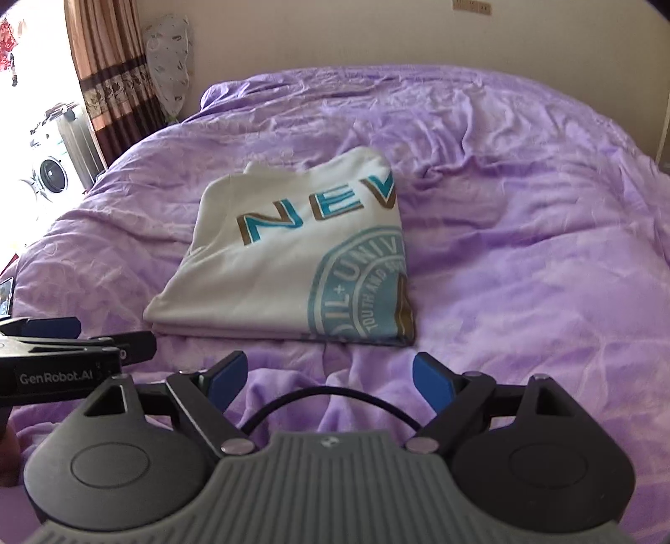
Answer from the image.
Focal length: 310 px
| distant one of point column 341, row 14, point column 522, row 363 | point column 341, row 14 |
| point column 455, row 434 depth (from camera) | 6cm |
| distance camera to point column 485, row 358 | 18cm |
| point column 326, row 354 observed depth | 25cm |
| farther target (point column 156, row 41, point column 108, row 219) | point column 156, row 41 |
